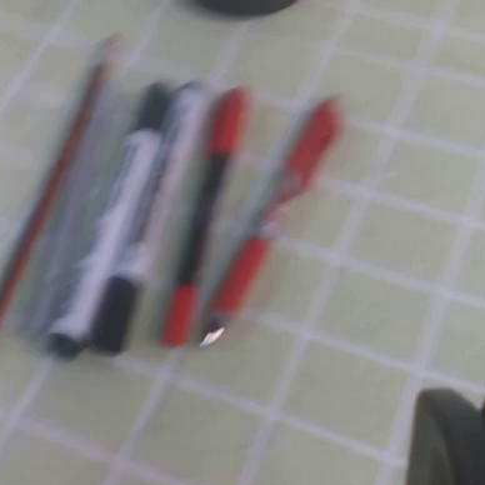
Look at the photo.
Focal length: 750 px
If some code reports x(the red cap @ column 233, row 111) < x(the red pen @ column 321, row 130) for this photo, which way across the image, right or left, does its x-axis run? right
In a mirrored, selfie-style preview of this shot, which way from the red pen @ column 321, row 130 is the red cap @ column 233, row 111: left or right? right
